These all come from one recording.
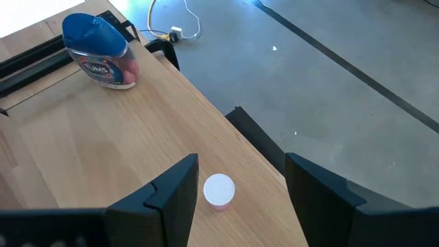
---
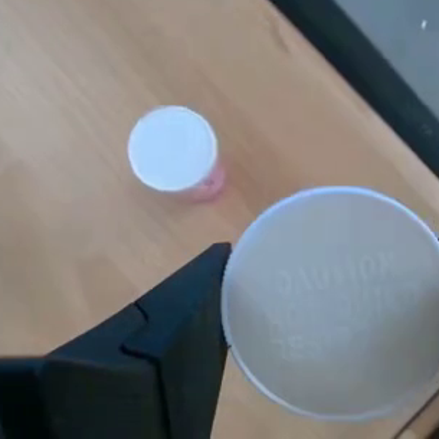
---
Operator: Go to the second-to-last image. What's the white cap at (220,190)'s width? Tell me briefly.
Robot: Looks like 1.1 inches.
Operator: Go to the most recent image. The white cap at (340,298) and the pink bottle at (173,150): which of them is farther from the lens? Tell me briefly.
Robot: The farther one is the pink bottle.
